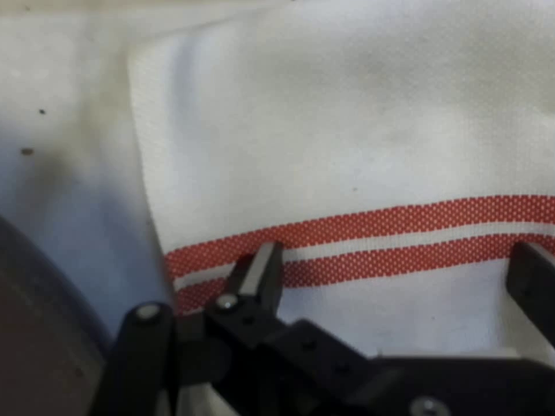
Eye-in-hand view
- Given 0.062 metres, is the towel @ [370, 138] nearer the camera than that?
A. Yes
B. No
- B
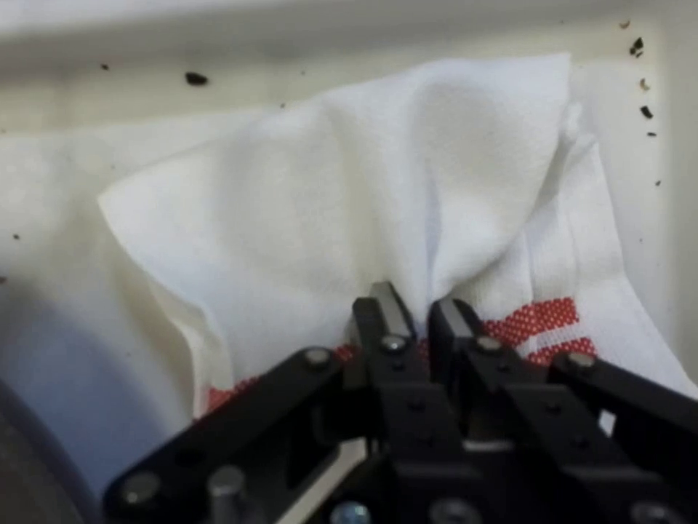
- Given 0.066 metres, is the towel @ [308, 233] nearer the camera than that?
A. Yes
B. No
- B
